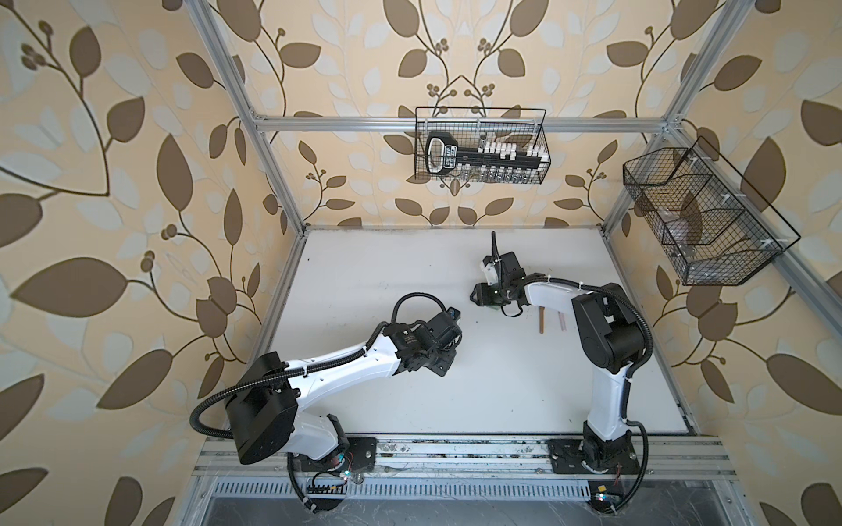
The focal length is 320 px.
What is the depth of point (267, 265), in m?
1.04
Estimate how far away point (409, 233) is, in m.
1.21
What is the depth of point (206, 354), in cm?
77.5
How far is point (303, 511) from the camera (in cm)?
68.9
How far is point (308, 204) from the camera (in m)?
1.19
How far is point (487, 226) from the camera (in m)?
1.25
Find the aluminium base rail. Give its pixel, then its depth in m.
(414, 459), 0.761 m
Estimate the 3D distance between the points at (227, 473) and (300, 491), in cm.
17.6
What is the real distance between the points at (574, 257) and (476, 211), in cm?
38.3
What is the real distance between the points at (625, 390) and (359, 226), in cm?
99.9
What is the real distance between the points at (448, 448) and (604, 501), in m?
0.36
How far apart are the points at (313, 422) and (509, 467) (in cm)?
46.0
